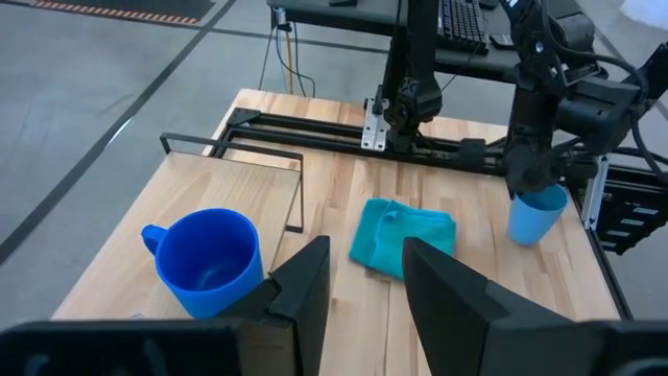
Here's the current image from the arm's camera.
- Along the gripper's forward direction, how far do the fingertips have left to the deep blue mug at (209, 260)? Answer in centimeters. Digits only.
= 20.7
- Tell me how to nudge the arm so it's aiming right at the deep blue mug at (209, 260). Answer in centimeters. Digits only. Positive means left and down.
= [14.3, 13.1]
